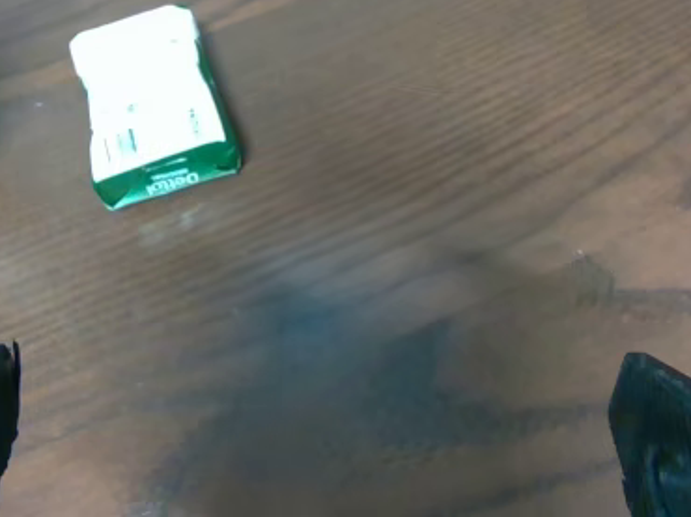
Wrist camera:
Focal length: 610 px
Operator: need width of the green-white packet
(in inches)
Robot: 2.0 in
